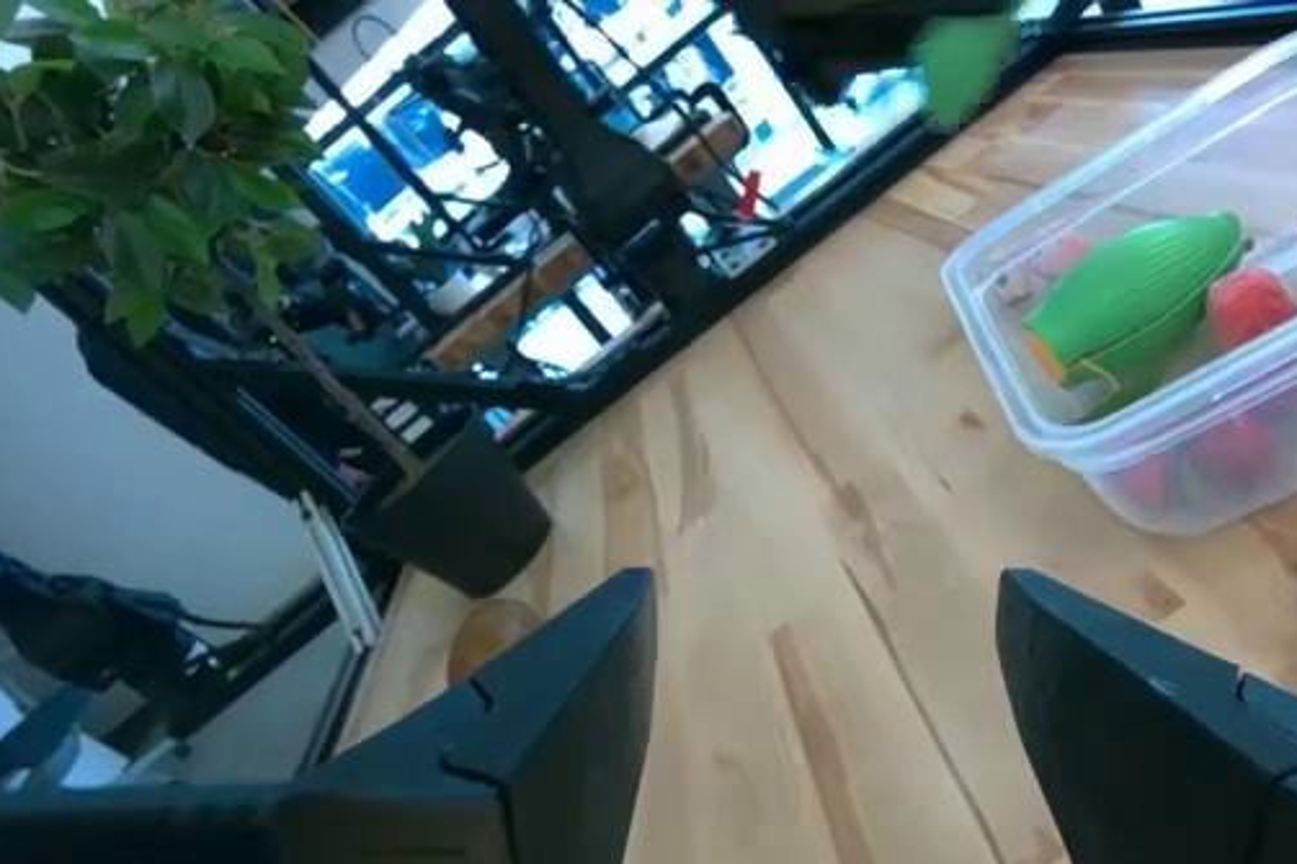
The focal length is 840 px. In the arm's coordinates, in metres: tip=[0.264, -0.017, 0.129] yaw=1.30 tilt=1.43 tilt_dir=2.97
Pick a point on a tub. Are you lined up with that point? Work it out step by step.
Tub: at (1238, 465)
Going straight down, the gripper lands: below the picture
Offset right in the picture ~ 0.071 m
Offset up in the picture ~ 0.118 m
Picture right, in the arm's axes = (cos(yaw), sin(yaw)) = (cos(1.30), sin(1.30)) = (0.267, 0.964)
Picture up, in the arm's axes = (-sin(yaw), cos(yaw)) = (-0.964, 0.267)
Move = offset right * picture right + offset up * picture up = 0.071 * (0.267, 0.964) + 0.118 * (-0.964, 0.267) = (-0.095, 0.100) m
New position = tip + move = (0.264, -0.017) + (-0.095, 0.100) = (0.169, 0.083) m
Distance to move = sqrt((-0.095)**2 + 0.100**2) = 0.138 m
Lined up (within 0.02 m)? 0.138 >= 0.02, so no
